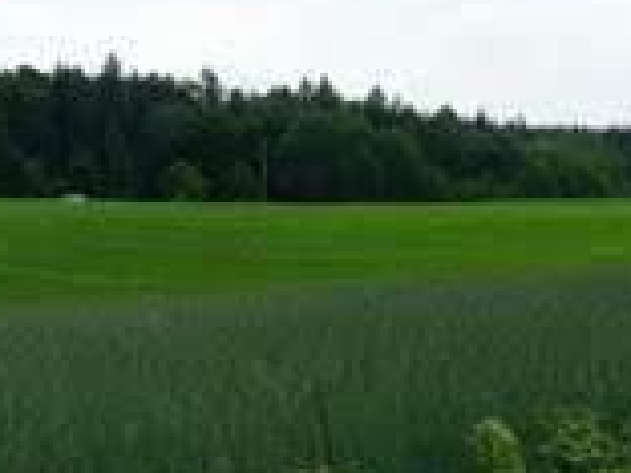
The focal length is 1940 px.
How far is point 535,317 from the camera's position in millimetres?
14681

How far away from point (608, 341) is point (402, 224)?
48.5m

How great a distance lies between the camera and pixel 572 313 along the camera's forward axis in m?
15.0

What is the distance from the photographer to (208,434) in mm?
8216

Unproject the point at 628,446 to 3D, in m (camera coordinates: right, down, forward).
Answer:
(1.26, 0.89, 8.76)

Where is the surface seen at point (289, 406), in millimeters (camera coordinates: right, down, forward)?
(-156, 764, 8953)

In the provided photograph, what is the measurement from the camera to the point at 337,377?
10.3 metres

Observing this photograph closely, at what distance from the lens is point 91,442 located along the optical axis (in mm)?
7825

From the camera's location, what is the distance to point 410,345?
12.4 metres

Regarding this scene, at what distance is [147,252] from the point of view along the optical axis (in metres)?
51.7

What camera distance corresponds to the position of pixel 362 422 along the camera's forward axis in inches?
340

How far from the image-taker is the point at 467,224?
196 feet

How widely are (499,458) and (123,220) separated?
54.4m

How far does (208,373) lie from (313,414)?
213 cm

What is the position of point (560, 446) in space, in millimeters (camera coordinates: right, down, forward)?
(835, 762, 7456)
